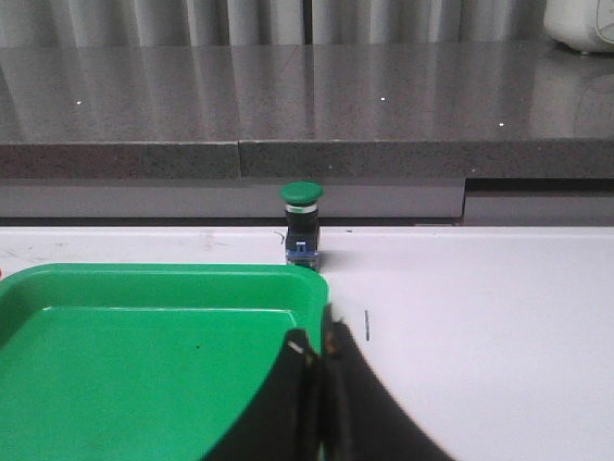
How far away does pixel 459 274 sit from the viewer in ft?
1.55

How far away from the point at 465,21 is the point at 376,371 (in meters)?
0.90

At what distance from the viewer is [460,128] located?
53.9 cm

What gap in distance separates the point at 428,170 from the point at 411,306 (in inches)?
6.04

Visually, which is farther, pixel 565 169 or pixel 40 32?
pixel 40 32

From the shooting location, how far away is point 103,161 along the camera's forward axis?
53.7 centimetres

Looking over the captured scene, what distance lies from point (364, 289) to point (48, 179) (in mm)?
348

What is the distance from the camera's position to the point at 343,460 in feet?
0.22

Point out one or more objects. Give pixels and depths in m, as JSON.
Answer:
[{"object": "white appliance", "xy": [605, 11], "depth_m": 0.780}]

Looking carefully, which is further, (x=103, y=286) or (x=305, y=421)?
(x=103, y=286)

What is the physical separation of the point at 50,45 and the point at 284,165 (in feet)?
2.86

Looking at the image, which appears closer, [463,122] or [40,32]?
[463,122]

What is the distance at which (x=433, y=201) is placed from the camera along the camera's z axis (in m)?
0.55

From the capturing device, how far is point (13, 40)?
1096mm

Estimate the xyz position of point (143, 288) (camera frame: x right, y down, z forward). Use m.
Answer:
(-0.132, 0.047, 0.434)

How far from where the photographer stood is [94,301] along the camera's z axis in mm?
439

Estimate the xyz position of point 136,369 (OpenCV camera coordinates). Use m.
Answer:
(-0.118, 0.096, 0.375)

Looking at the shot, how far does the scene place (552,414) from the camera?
333 millimetres
